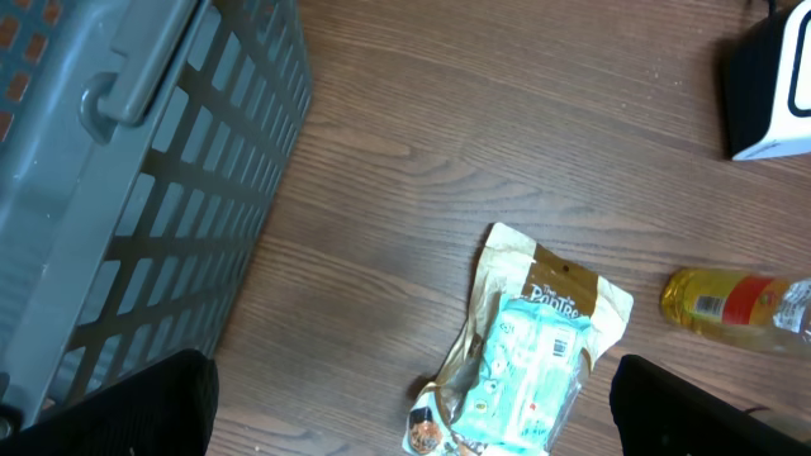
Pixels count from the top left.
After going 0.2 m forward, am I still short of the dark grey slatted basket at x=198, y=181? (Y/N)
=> N
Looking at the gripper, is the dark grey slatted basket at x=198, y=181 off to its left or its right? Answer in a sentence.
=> With the gripper as reference, the dark grey slatted basket at x=198, y=181 sits to the left.
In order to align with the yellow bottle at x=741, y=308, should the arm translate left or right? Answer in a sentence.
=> To grasp the yellow bottle at x=741, y=308, the jaws have to slide right.
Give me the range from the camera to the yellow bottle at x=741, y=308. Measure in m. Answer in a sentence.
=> Looking through the camera, the yellow bottle at x=741, y=308 is about 0.311 m away.
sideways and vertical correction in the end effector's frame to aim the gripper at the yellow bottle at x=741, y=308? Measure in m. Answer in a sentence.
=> The in-plane displacement from the gripper axis to the yellow bottle at x=741, y=308 amounts to 0.256 m to the right and 0.119 m down.
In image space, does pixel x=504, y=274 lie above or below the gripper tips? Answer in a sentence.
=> In the shot, pixel x=504, y=274 is above the gripper tips.
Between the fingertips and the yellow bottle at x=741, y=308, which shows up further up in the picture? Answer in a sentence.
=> In the picture, the yellow bottle at x=741, y=308 appears further up.
